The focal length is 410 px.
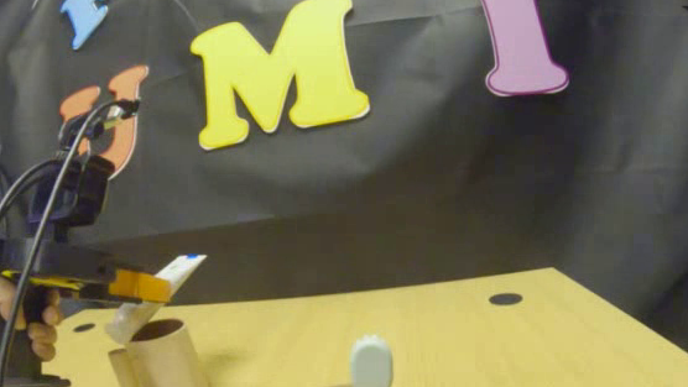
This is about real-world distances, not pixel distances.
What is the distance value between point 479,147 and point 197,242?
584mm

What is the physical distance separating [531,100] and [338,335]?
54.8 cm

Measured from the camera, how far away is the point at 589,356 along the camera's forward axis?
298mm

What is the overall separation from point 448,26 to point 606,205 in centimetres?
47.1

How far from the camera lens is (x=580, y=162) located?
62.9 cm

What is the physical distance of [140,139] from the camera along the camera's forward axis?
82.4 cm

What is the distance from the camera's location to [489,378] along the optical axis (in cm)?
30.3

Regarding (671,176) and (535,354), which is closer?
(535,354)

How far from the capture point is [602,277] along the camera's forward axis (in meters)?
0.621

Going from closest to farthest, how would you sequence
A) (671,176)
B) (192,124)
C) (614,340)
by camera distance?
(614,340) → (671,176) → (192,124)

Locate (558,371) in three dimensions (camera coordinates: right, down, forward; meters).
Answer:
(0.193, 0.176, 0.287)

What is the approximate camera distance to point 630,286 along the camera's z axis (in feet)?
1.973

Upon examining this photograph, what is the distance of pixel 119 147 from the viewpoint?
0.837 meters

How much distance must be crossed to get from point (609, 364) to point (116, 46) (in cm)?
122.2

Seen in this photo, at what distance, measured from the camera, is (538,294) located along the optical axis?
520mm

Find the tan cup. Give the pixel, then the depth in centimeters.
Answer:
[166,365], 30.0 centimeters

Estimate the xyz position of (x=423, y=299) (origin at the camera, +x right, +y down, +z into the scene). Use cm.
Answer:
(12.6, 18.9, 60.1)

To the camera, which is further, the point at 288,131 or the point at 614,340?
the point at 288,131
